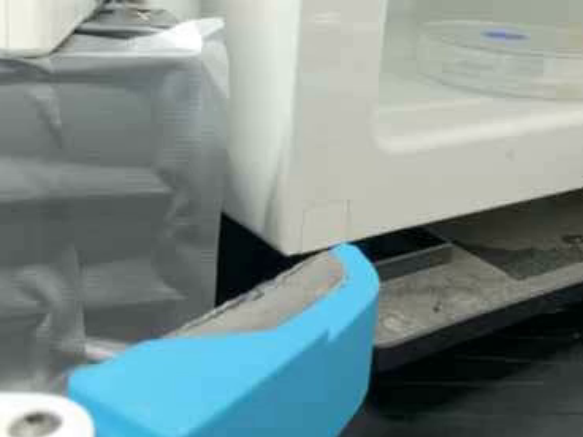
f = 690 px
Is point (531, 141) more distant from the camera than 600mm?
no
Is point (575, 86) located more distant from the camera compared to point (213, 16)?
yes
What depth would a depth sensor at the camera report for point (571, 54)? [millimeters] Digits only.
303
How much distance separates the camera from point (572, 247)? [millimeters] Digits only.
304
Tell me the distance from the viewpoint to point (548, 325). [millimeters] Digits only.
273
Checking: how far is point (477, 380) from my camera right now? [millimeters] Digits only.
239
